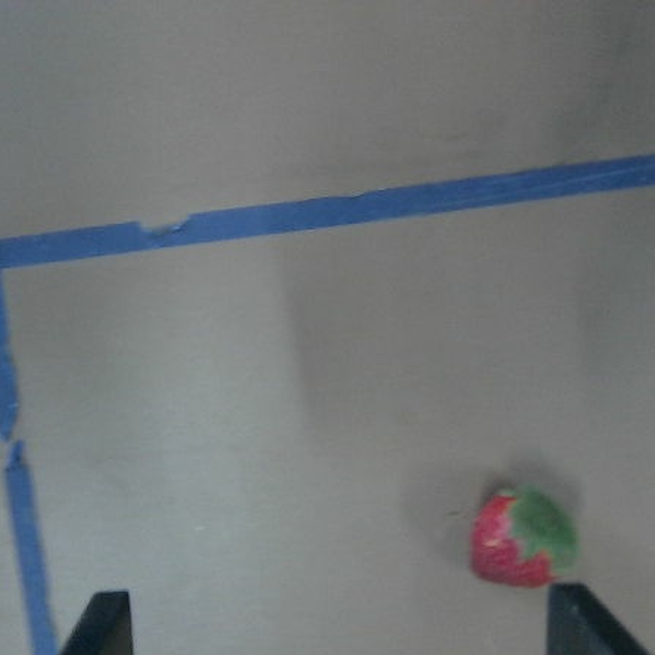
[INFO] the strawberry at (521,536) sideways correction: 2.4 inches right
[INFO] remaining gripper advance to the strawberry at (521,536): 2.1 inches
